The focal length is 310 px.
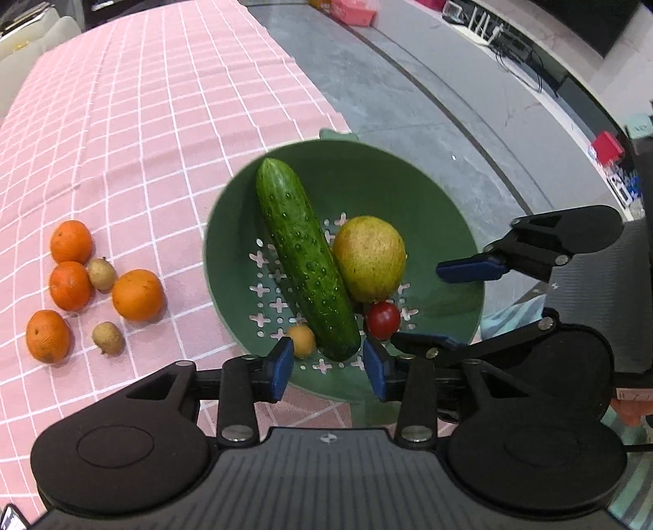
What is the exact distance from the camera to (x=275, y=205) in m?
0.20

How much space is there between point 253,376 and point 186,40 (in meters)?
0.62

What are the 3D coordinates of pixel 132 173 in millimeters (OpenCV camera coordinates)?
(-214, -108, 269)

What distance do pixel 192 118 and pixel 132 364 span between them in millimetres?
290

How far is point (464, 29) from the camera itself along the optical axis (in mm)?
1056

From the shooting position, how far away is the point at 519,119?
1.01m

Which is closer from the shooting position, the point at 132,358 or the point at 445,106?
the point at 132,358

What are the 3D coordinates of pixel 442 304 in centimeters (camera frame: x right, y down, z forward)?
(9.2, 2.6, 23.3)

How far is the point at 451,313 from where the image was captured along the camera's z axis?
21.7 cm

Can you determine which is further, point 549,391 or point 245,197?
point 245,197

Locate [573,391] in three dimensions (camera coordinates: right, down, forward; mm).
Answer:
(89, 43, 76)

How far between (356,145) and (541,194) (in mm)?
1246

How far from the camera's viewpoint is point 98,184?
0.838ft

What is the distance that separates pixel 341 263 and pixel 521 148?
4.345ft

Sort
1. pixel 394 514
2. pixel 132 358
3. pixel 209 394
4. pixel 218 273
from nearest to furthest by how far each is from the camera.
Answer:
pixel 394 514, pixel 209 394, pixel 218 273, pixel 132 358

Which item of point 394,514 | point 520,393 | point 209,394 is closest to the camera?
point 394,514

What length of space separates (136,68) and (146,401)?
1.815ft

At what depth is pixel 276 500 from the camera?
0.136 feet

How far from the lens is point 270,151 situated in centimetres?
20.8

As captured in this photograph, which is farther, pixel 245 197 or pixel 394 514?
pixel 245 197

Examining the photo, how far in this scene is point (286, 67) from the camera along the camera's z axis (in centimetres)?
39.8

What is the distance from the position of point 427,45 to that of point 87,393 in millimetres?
1833

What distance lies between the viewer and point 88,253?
215 mm
